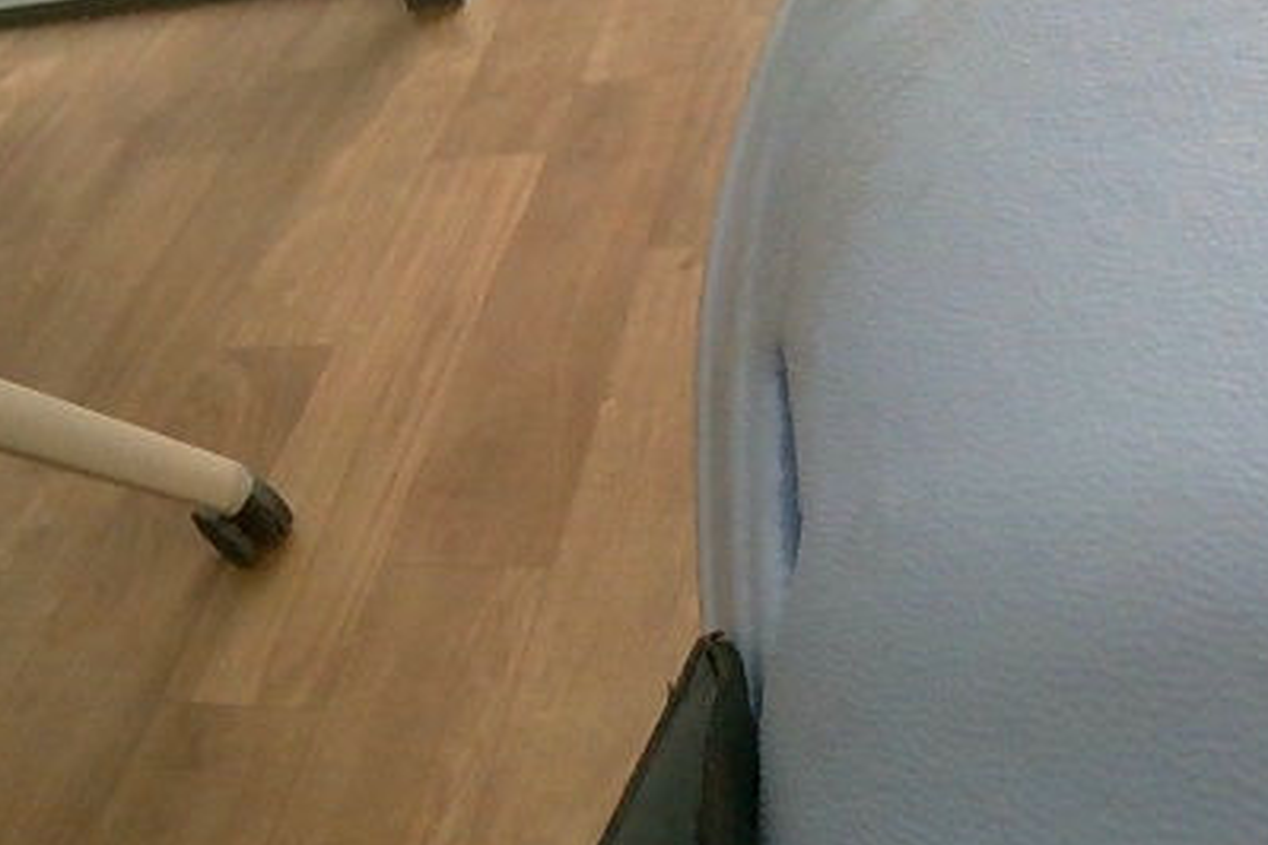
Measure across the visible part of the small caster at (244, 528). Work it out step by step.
True size ≈ 5.2 cm
Edges: (211, 546), (287, 506)
Apparent size = √((287 − 211)² + (546 − 506)²) = 86 px
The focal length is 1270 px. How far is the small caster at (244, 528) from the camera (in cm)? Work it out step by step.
Depth = focal length × true size / apparent size = 1270 × 5.2 / 86 = 76.8 cm
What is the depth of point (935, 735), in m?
0.070
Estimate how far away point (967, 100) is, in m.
0.088
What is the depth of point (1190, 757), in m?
0.064
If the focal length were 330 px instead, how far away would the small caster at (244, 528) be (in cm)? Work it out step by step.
Depth = focal length × true size / apparent size = 330 × 5.2 / 86 = 20.0 cm
